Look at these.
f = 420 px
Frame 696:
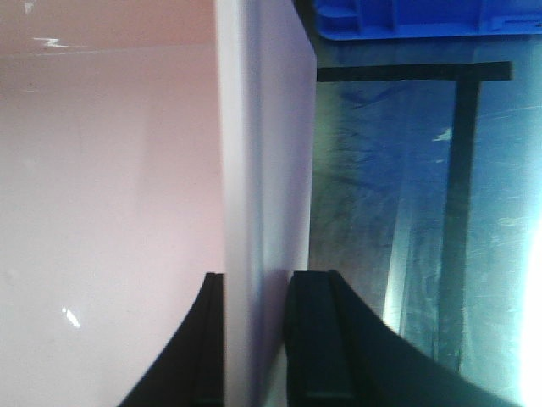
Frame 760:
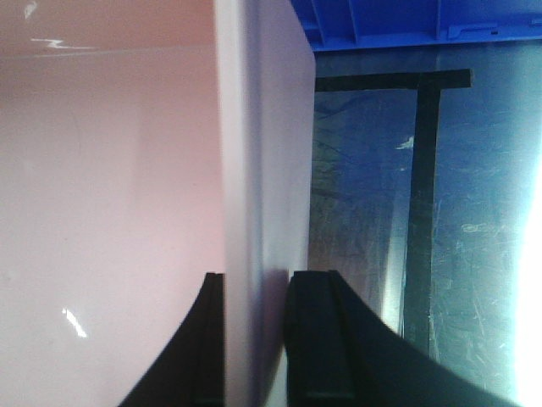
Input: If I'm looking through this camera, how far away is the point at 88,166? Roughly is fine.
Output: 0.20 m
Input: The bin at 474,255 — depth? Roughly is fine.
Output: 0.28 m
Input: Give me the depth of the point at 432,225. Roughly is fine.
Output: 0.29 m
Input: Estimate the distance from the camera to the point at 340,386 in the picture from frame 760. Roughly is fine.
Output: 0.07 m
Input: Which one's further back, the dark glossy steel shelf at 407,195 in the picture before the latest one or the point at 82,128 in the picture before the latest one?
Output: the dark glossy steel shelf at 407,195 in the picture before the latest one
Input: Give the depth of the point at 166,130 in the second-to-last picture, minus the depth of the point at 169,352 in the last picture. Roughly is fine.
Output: 0.11 m
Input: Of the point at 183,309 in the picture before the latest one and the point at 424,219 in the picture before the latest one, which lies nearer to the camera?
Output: the point at 183,309 in the picture before the latest one
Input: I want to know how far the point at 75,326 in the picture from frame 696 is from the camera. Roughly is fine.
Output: 0.20 m
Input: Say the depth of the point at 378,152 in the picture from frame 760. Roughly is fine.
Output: 0.33 m
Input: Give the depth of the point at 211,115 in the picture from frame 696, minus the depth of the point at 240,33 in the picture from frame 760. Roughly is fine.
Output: 0.12 m
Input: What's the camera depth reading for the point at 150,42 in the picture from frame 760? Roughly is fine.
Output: 0.19 m
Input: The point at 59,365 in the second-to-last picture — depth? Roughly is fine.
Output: 0.20 m
